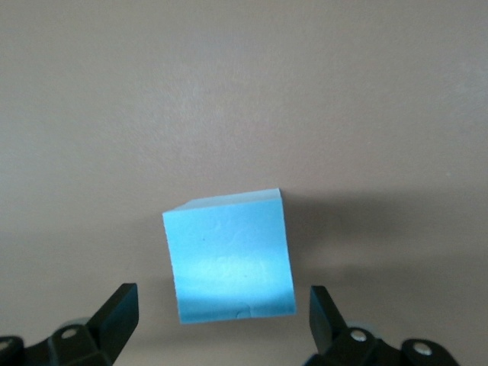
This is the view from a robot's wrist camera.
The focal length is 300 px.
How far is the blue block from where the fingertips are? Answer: 44 mm
